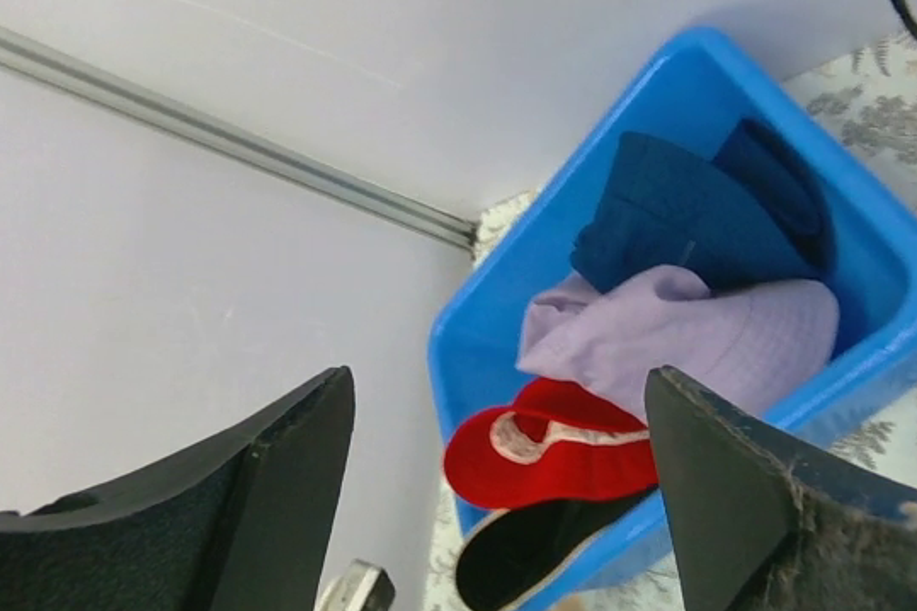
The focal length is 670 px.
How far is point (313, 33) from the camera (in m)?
0.587
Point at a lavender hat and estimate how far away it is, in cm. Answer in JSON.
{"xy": [756, 342], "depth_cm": 43.2}
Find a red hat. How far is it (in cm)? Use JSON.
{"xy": [562, 445], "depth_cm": 48.1}
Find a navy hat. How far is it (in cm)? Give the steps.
Position in the image: (740, 220)
Edges: (593, 219), (820, 197)
Size in the image = √((820 - 593)² + (219 - 197)²) = 228 px
True size ≈ 17.1 cm
Distance = focal length × true size / size in the image = 670 × 17.1 / 228 = 50.3 cm
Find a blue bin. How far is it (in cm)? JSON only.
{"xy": [698, 87], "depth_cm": 54.8}
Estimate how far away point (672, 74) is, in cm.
53.5
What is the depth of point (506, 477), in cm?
48.8
